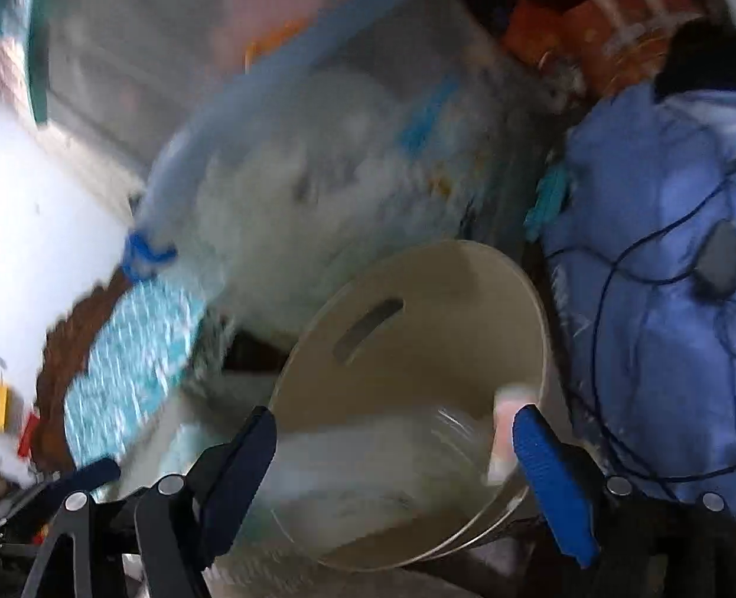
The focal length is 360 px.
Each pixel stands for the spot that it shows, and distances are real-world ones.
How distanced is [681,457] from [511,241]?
1.084 feet

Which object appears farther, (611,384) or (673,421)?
(611,384)

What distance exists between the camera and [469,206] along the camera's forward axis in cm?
36.2

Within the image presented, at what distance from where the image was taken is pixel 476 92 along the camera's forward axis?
401 millimetres

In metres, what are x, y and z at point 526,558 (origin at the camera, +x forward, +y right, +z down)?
(0.247, 0.141, 0.235)

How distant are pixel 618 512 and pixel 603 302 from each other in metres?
0.320

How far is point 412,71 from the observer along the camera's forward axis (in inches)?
12.03

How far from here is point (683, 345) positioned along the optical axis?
232 millimetres

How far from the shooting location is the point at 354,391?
30.4cm

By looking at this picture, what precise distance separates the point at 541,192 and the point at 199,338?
1.987 ft

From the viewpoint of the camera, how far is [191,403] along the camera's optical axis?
1.465 ft

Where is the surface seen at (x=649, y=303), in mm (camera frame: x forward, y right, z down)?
(276, 271, -1)

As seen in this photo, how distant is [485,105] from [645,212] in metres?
0.242

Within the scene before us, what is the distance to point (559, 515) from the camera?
0.236 feet

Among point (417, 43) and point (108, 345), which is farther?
point (108, 345)

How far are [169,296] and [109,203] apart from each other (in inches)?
49.44

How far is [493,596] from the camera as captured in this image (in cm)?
23.8

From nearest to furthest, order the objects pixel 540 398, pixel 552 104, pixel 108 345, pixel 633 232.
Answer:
pixel 540 398 → pixel 633 232 → pixel 552 104 → pixel 108 345

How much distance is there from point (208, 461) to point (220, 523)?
1.7 cm

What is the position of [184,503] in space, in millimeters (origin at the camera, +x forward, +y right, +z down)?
(67, -43, 46)

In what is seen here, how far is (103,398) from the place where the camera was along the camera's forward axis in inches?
60.16

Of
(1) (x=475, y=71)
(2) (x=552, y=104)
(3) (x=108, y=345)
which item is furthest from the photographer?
(3) (x=108, y=345)

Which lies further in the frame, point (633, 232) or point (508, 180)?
point (508, 180)
